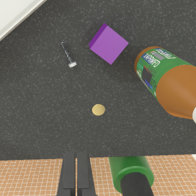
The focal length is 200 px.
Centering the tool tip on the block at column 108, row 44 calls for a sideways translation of 5 cm to the right.
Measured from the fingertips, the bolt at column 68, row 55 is 23 cm away.
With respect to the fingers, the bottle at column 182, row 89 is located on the right.
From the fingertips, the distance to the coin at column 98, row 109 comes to 25 cm.
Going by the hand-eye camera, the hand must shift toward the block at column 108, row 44 up.
